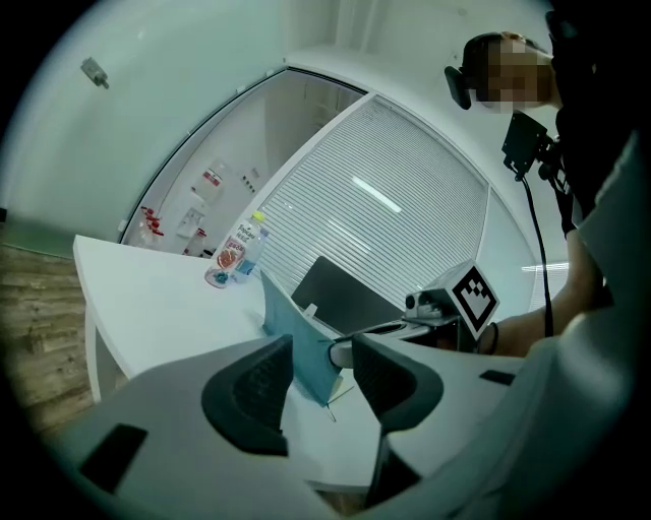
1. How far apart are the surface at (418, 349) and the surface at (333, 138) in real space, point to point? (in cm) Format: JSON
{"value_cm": 105.7}
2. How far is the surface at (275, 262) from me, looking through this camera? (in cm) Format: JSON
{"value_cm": 68.8}
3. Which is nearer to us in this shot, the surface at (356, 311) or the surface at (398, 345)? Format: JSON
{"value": "surface at (398, 345)"}
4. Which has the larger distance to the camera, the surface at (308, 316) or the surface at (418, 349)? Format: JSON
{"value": "surface at (308, 316)"}
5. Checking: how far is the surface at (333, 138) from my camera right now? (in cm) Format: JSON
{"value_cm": 78.6}
